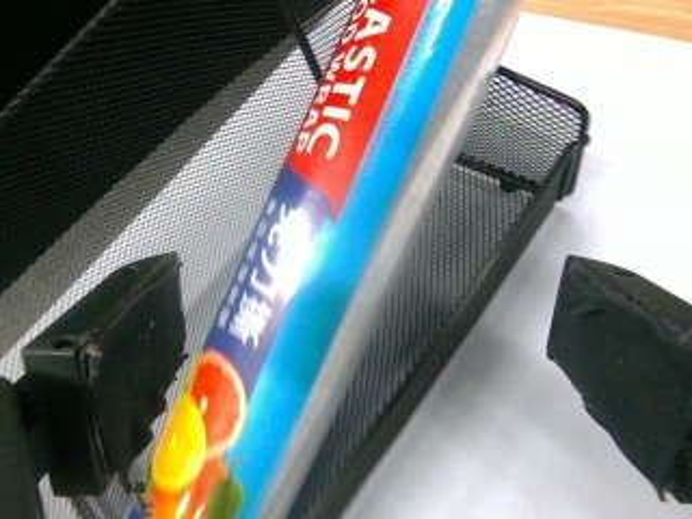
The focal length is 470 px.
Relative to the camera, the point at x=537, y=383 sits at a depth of 22.6 cm.
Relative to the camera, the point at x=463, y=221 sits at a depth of 27.1 cm.
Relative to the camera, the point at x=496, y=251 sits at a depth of 20.1 cm.
